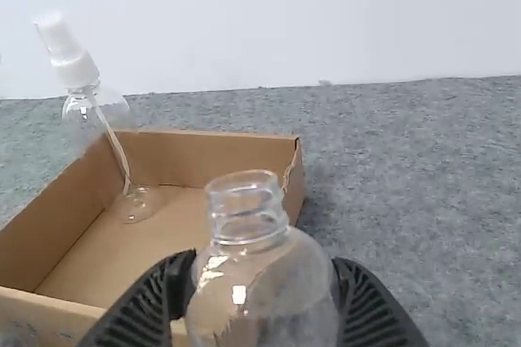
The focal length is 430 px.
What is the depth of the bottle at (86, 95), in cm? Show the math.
Real span ≈ 14.6 cm
Edge pixels: (46, 15), (148, 217)
Span in the image = √((148 − 46)² + (217 − 15)²) = 226 px
Distance from the camera = focal length × real span / span in the image = 430 × 14.6 / 226 = 27.8 cm
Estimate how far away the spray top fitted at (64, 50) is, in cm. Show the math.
Real span ≈ 1.8 cm
Edge pixels: (50, 58), (78, 43)
Span in the image = √((78 − 50)² + (58 − 43)²) = 32 px
Distance from the camera = focal length × real span / span in the image = 430 × 1.8 / 32 = 24.2 cm
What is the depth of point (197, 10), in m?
0.422
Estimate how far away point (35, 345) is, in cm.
22.7
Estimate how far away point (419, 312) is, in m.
0.233
